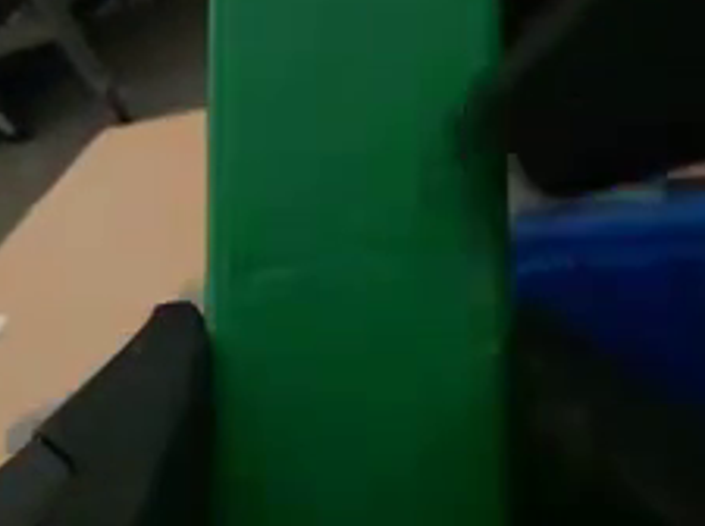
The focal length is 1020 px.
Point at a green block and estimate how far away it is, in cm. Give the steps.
Pixel: (361, 277)
Opposite edges: (211, 236), (506, 236)
Apparent span = 506 − 211 = 295 px
True span ≈ 2.8 cm
Depth = focal length × true span / apparent span = 1020 × 2.8 / 295 = 9.7 cm
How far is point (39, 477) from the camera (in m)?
0.07
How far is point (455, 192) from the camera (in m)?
0.10
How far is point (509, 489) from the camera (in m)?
0.09
